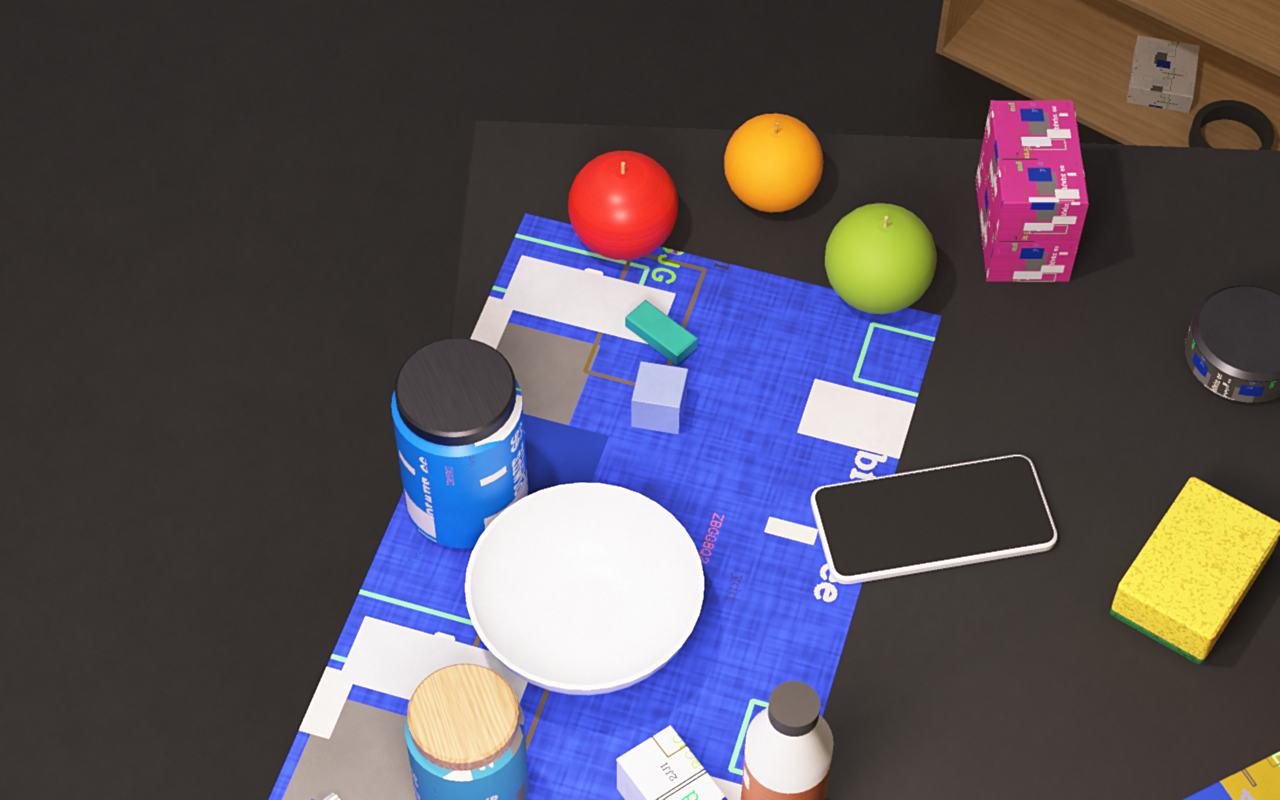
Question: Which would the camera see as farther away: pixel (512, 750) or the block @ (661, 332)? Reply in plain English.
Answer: Out of pixel (512, 750) and the block @ (661, 332), the one further from the camera is the block @ (661, 332).

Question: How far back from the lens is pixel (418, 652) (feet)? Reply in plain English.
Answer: The range from the camera to pixel (418, 652) is 5.1 feet.

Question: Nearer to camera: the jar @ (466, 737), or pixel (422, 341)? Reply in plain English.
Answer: Between the jar @ (466, 737) and pixel (422, 341), the one more in the foreground is the jar @ (466, 737).

